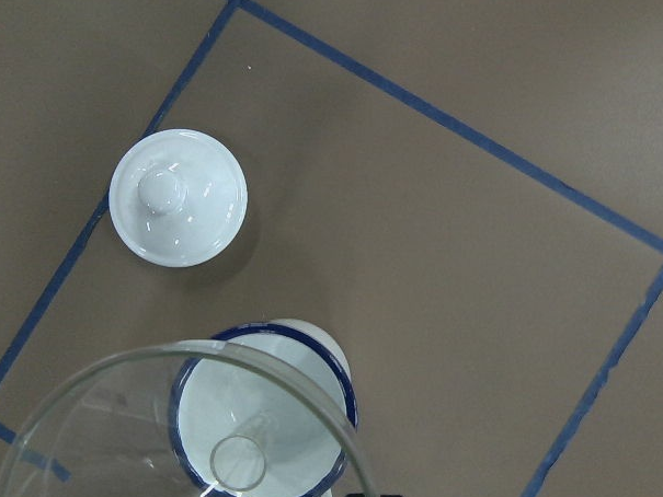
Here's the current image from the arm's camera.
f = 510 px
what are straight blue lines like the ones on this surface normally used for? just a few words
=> marking off an area
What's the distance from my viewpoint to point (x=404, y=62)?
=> I'd say 0.398 m.
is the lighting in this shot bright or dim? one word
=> dim
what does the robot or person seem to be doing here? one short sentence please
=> it looks like they're picking up or arranging some round kitchenware.
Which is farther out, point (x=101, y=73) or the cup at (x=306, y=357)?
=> point (x=101, y=73)
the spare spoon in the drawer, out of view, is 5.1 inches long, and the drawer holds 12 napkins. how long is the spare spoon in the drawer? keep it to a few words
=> 5.1 inches
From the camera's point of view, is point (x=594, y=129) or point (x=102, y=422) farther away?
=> I'd go with point (x=594, y=129).
